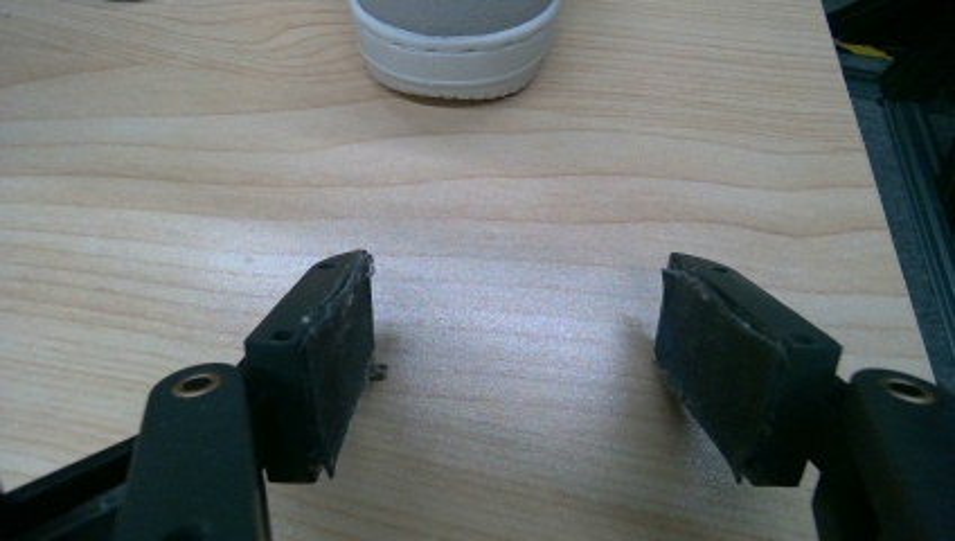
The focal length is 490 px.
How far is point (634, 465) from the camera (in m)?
0.096
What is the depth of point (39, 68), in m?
0.149
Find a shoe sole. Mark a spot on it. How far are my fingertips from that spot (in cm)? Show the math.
Where the fingertips would meet: at (515, 298), depth ≈ 11.2 cm
Shoe sole: at (483, 66), depth ≈ 12.8 cm
Ahead = object depth - fingertip depth = 12.8 - 11.2 = 1.6 cm
Right of the fingertips ≈ -0.7 cm
Down from the fingertips ≈ -6.0 cm
Total distance = sqrt(ahead^2 + right^2 + down^2) = sqrt(1.6^2 + (-0.7)^2 + (-6.0)^2) = 6.2 cm
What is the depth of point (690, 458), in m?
0.097
